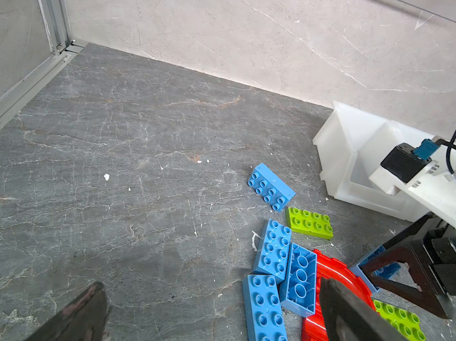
Suppose a light puff of air blows the lime green studded plastic brick at pixel (404,319) slightly toward the camera's left. Do the lime green studded plastic brick at pixel (404,319) and the blue brick at pixel (269,187) end up closer together or further apart? -> closer together
From the camera's view, does putting your hand on the right side of the lime green studded plastic brick at pixel (404,319) and pushing move the lime green studded plastic brick at pixel (404,319) toward the blue brick at pixel (269,187)? -> yes
